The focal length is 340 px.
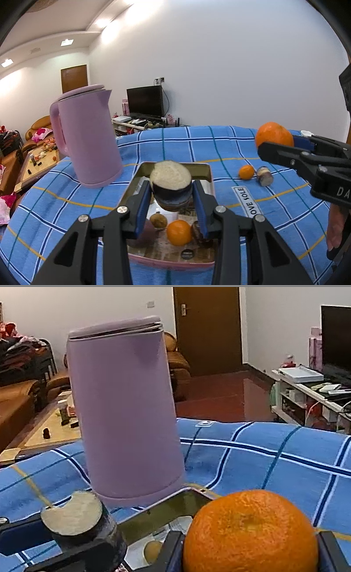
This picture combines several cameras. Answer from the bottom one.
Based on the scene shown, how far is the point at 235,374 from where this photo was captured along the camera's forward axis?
14.415ft

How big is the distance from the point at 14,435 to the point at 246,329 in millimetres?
3128

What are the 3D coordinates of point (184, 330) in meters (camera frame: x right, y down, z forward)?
(0.084, -1.306, 4.302)

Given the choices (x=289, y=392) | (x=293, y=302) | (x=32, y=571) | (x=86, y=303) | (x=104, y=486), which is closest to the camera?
(x=32, y=571)

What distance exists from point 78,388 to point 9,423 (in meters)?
2.574

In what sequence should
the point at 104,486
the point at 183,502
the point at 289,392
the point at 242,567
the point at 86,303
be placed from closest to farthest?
the point at 242,567, the point at 183,502, the point at 104,486, the point at 289,392, the point at 86,303

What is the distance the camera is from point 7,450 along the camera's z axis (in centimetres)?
165.1

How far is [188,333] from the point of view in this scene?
14.153ft

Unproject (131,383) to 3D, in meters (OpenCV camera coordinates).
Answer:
(-0.051, -0.053, 0.381)

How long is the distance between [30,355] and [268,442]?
12.743 feet

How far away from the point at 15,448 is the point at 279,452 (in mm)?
1620

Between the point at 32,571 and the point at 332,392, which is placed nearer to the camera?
the point at 32,571

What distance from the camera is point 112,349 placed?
363 mm

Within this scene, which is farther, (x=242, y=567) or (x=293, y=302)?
(x=293, y=302)

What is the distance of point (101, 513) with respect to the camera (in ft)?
0.604

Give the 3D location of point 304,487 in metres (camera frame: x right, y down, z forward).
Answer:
(0.149, 0.067, 0.363)

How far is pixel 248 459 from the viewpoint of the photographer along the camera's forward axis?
429 mm

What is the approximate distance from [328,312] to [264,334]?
1.699m

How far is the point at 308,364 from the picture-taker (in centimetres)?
262.5

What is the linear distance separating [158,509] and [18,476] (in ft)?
0.883

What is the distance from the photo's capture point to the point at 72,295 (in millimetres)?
4024

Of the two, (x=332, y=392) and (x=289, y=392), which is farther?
(x=289, y=392)

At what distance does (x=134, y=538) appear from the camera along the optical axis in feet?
1.090
